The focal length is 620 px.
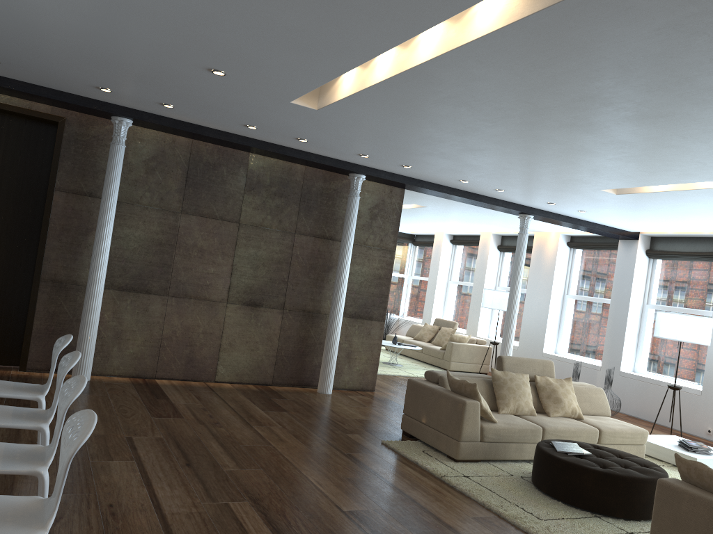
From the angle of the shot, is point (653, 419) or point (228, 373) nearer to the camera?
point (228, 373)

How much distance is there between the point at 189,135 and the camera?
23.4 feet

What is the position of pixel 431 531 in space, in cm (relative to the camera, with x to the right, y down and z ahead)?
(48, 170, 396)

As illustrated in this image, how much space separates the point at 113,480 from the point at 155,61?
314 centimetres

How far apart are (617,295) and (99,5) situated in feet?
30.5

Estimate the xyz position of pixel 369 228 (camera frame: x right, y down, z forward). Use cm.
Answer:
(18, -53, 853)

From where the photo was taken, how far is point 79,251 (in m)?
6.89

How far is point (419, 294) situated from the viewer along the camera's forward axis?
1662 centimetres

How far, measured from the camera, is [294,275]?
806cm

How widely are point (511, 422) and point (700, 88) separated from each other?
3.46m

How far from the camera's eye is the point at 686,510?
365 centimetres

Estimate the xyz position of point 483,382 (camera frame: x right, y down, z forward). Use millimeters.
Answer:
(1336, 1212, 6492)

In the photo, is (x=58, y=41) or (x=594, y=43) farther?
(x=58, y=41)

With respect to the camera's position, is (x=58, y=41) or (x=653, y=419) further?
(x=653, y=419)

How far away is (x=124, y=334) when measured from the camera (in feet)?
23.5

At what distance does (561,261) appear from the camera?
12.0 meters

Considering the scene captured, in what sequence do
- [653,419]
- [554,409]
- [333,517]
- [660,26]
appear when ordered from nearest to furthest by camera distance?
1. [660,26]
2. [333,517]
3. [554,409]
4. [653,419]

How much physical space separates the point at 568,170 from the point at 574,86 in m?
2.54

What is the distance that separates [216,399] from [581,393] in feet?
13.6

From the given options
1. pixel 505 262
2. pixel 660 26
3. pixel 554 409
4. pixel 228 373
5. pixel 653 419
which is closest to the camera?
pixel 660 26

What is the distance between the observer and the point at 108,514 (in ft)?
11.5

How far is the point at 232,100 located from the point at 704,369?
771 centimetres

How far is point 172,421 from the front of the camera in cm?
564
